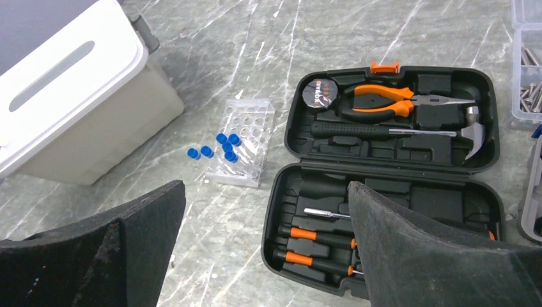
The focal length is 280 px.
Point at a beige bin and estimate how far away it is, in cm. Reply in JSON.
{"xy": [84, 111], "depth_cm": 38.1}
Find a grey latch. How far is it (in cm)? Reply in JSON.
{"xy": [140, 25], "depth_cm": 43.2}
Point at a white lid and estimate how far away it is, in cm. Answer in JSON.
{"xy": [85, 62], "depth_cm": 41.7}
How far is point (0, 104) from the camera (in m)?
0.445
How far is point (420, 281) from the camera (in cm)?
7.4
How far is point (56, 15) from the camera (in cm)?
67.0
